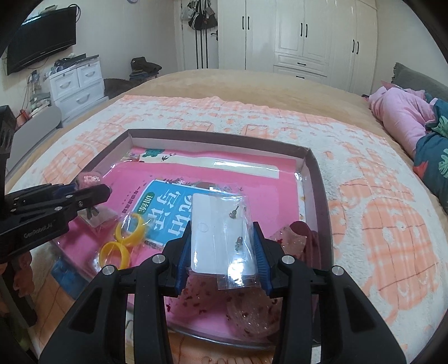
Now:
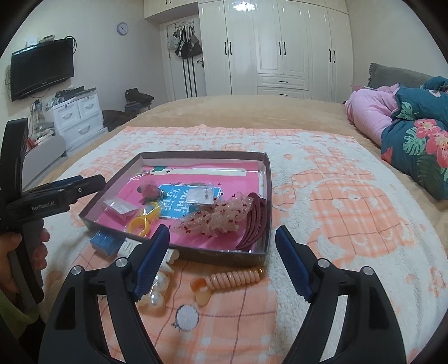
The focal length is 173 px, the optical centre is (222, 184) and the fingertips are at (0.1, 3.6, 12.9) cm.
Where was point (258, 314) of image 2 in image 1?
out of view
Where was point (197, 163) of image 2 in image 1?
[208, 149]
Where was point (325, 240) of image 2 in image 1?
[376, 294]
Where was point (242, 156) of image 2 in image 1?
[274, 148]
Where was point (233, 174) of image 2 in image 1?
[260, 174]
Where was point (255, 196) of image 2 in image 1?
[305, 229]
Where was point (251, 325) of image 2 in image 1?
out of view
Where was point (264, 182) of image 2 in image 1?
[307, 195]
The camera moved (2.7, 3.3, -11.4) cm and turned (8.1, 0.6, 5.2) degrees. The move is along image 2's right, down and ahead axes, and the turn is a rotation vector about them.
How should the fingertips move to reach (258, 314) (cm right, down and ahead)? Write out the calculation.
In image 1: out of view, so can't triangulate
Estimated depth ≈ 13.2 cm
Right of the camera ≈ 3.5 cm
Down from the camera ≈ 13.0 cm
Offset = (right, down, depth) − fingertips = (3.5, 13.0, 13.2) − (0.1, 3.6, 12.9) = (3.4, 9.4, 0.3) cm
Would closing now pinch that exact spot? no
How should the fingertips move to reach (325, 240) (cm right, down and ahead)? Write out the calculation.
In image 1: (376, 294)
Lens distortion: too large to triangulate
Estimated depth ≈ 19.2 cm
Right of the camera ≈ 13.9 cm
Down from the camera ≈ 7.5 cm
Offset = (right, down, depth) − fingertips = (13.9, 7.5, 19.2) − (0.1, 3.6, 12.9) = (13.8, 3.9, 6.3) cm
Would closing now pinch that exact spot? no
